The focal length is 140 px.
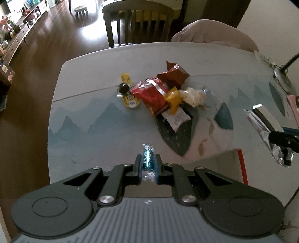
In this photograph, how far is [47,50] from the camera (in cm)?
144.3

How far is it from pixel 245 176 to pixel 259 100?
385 millimetres

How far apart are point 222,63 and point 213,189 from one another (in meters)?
0.566

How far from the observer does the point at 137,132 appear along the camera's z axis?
1.149ft

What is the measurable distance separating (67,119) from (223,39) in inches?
33.74

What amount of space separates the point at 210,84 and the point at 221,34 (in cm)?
47.0

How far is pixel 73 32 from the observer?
63.48 inches

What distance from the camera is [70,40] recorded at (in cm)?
151.9

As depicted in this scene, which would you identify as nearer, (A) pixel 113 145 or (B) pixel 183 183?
(B) pixel 183 183

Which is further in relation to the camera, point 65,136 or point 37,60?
point 37,60

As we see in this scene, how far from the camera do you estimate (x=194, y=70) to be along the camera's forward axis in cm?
43.8

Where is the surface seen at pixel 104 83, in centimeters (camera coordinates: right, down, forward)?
(-13.0, -12.3, 39.2)

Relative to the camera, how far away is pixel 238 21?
153.3 centimetres

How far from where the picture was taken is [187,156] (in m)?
0.336

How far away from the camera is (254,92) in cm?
43.7

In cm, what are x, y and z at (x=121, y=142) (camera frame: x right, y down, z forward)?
(-6.3, 4.1, 33.8)

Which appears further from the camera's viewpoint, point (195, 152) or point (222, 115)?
point (222, 115)

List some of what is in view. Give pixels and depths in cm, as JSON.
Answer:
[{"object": "red packet", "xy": [151, 93], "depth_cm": 35.6}, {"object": "beige-covered chair", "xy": [215, 35], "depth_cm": 61.0}, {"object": "red strip", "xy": [243, 166], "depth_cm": 22.9}, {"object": "brown packet", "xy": [174, 75], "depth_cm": 36.3}, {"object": "yellow packet", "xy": [128, 97], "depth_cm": 37.0}, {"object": "table", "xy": [84, 134], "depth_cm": 33.6}]
